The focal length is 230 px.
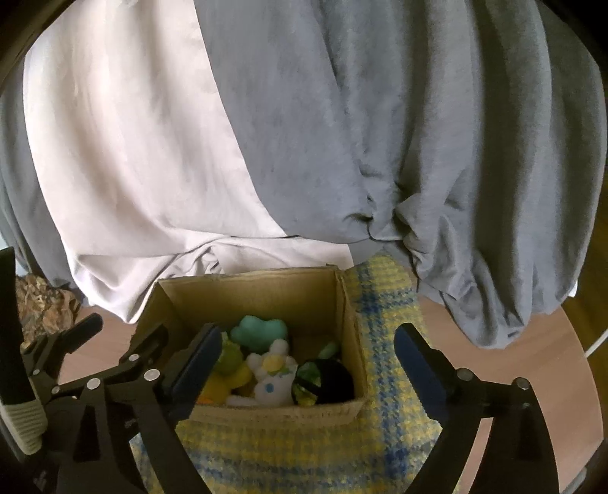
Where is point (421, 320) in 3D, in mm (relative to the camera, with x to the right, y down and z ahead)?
(196, 101, 351)

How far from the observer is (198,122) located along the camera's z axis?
296 mm

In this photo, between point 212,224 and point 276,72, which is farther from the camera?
point 212,224

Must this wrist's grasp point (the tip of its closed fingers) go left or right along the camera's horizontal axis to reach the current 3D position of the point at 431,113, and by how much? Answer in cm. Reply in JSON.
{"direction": "right", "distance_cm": 13.7}

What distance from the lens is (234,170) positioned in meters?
0.369

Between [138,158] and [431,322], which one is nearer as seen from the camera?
[138,158]

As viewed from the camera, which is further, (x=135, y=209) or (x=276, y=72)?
(x=135, y=209)

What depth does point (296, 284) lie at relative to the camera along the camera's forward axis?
0.266 m

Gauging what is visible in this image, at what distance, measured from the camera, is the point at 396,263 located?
45.7 centimetres

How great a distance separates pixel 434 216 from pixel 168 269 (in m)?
0.477

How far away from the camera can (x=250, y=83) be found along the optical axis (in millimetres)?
229

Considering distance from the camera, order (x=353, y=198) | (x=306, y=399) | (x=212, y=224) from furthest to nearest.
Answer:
(x=212, y=224) > (x=353, y=198) > (x=306, y=399)

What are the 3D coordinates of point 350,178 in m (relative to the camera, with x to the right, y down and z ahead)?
(0.060, -0.110, 0.296)

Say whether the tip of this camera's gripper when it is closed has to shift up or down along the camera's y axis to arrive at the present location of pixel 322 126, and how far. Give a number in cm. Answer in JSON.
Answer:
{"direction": "up", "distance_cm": 19.4}

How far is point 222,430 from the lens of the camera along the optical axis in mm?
244

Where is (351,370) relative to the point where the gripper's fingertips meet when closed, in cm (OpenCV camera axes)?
(4.4, 7.2, 8.0)

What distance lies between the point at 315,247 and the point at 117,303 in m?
0.418

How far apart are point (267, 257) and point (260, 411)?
323 mm

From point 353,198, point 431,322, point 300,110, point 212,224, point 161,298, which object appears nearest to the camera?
point 300,110

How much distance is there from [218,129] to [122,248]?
0.855 ft

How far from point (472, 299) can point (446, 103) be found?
1.045 ft

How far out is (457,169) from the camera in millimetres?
224

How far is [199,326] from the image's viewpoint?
31.5 centimetres

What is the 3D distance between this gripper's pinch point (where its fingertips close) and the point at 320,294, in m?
0.149

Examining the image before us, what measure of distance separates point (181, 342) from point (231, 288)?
12.8 cm

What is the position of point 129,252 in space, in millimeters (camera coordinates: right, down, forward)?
(-318, -13, 334)

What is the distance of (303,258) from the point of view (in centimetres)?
44.9
